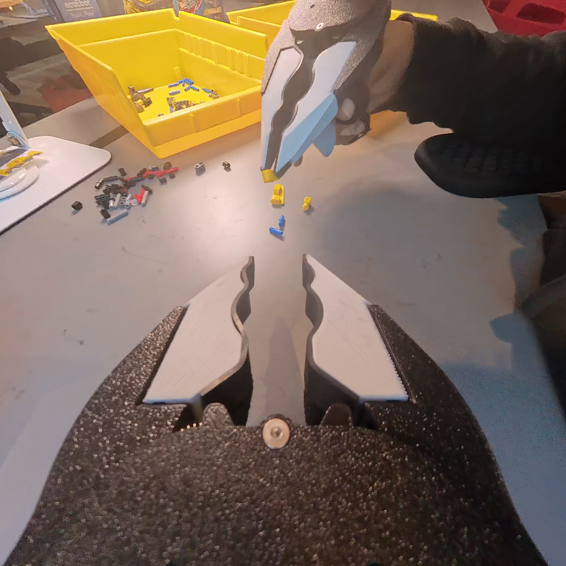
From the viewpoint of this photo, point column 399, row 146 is 35.4cm away.
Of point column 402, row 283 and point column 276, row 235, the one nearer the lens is point column 402, row 283.
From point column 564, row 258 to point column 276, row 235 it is 24.1cm.
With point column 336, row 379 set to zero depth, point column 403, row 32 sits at 13.4cm.
